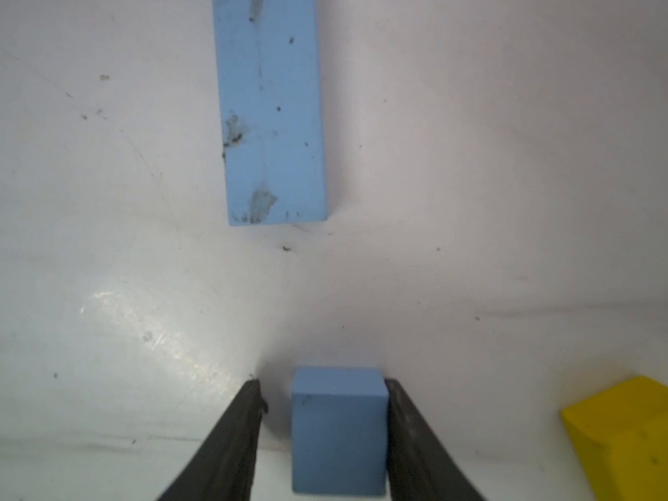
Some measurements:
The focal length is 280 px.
Input: After the wrist spins the camera half a turn around its viewing axis, where would the yellow block at 638,430 be relative to the blue block at 267,65: left or right?
Output: left
Input: If this photo were rotated a quarter turn clockwise, would the blue block at 267,65 end up above or below the yellow block at 638,430?
Output: above
